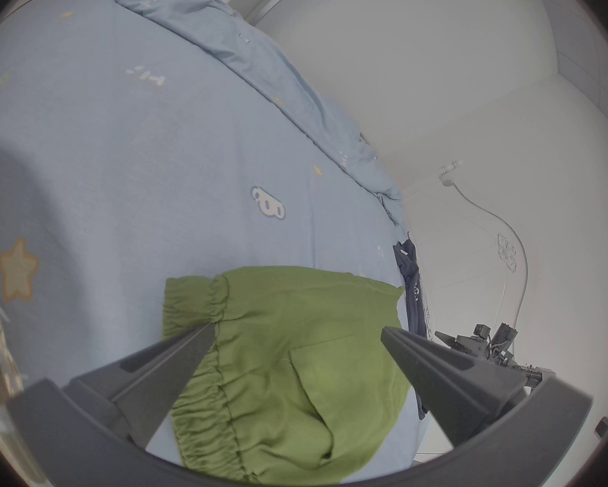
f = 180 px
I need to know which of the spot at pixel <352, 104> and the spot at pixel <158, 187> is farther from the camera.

spot at pixel <352, 104>

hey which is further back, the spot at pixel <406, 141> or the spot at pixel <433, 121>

spot at pixel <406, 141>

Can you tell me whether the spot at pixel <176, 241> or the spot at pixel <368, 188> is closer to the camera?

spot at pixel <176, 241>

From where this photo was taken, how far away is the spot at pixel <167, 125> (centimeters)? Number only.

13.3

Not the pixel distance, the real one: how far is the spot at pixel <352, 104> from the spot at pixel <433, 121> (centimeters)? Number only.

77.0

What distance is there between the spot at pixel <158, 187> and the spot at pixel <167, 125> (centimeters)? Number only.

7.8

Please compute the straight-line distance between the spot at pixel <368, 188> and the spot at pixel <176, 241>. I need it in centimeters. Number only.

66.6

